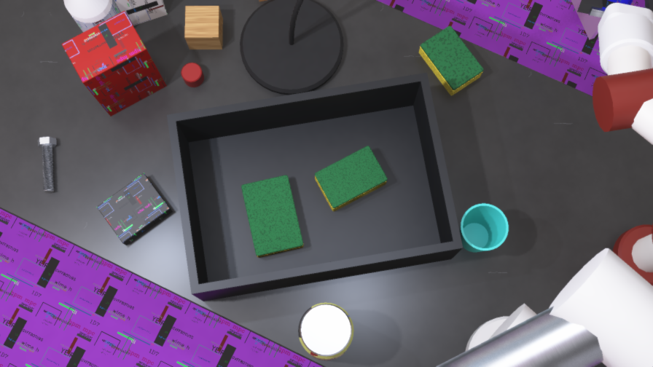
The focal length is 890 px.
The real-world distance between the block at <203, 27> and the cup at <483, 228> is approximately 0.53 m.
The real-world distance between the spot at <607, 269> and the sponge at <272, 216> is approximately 0.58 m.
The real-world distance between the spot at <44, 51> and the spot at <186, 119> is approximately 0.32 m.
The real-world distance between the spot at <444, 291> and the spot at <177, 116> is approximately 0.47 m.
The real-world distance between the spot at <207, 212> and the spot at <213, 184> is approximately 0.04 m.
